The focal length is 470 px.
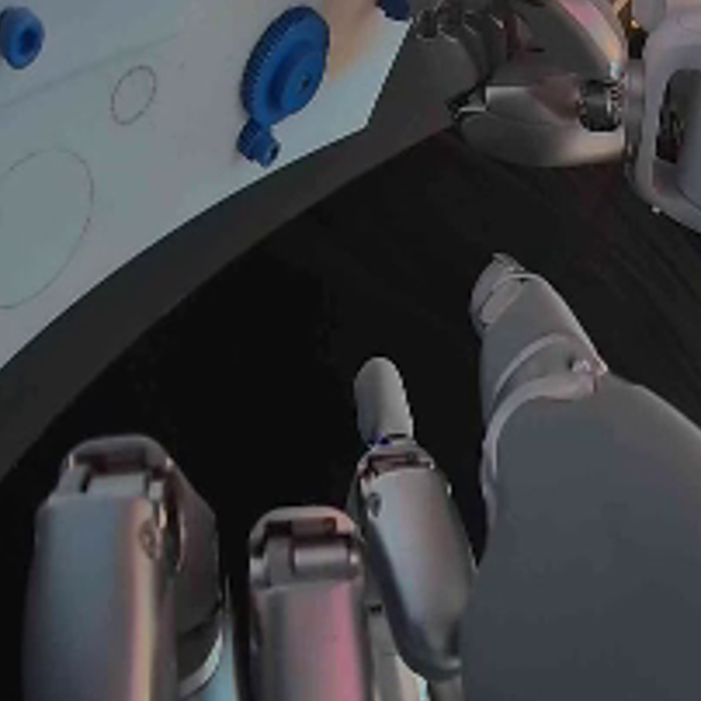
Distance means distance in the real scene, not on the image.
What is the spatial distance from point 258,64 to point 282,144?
0.091 meters

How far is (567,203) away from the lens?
1.565 meters

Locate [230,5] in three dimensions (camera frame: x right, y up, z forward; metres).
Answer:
(-0.065, 0.133, 0.216)

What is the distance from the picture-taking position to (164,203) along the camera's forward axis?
0.271 meters

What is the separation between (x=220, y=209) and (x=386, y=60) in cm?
16.6

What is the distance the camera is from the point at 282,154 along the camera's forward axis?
352mm

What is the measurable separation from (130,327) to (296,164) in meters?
0.166

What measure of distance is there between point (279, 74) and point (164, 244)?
11.3 cm

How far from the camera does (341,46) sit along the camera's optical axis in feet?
1.043

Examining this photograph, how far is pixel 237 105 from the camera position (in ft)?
0.893

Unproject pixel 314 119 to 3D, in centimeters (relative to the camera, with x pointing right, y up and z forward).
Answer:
(-3.3, 14.0, 35.6)

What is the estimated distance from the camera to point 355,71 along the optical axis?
35.4 centimetres

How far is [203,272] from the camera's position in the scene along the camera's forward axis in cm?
37.3

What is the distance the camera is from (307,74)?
0.902 feet

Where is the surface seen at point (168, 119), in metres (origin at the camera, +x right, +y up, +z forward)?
(-0.096, 0.094, 0.233)

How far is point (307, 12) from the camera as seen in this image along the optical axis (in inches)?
10.03

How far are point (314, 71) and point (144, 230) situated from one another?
12.0cm
